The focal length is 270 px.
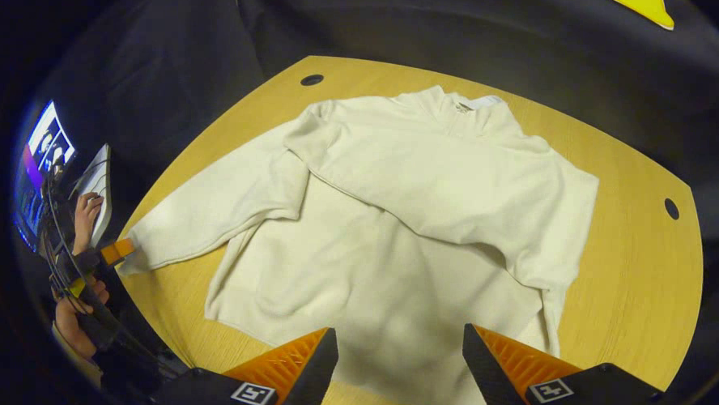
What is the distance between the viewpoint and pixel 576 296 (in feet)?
0.70

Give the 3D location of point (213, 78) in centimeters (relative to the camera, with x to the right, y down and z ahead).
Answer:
(-52.3, -48.1, 69.3)

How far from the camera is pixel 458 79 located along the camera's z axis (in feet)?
1.64

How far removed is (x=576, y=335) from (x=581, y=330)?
1.0cm

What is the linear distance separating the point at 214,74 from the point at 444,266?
3.078ft

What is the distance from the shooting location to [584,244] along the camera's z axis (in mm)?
247

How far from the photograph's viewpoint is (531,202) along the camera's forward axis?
0.27 metres

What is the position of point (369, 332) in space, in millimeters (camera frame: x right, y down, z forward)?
(6, 142, 223)

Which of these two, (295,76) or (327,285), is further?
(295,76)

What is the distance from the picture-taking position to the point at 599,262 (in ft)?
0.75

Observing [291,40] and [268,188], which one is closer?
[268,188]

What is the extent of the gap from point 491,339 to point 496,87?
0.57 metres

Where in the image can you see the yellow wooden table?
[633,279]

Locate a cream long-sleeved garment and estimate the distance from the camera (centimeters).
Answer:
(382, 263), 26.1 centimeters

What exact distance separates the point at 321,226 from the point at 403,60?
50.6 cm

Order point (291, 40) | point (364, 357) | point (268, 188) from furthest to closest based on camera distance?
point (291, 40)
point (268, 188)
point (364, 357)

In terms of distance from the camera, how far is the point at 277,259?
0.958ft

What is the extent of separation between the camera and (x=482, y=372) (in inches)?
3.66

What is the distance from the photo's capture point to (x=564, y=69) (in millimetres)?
319
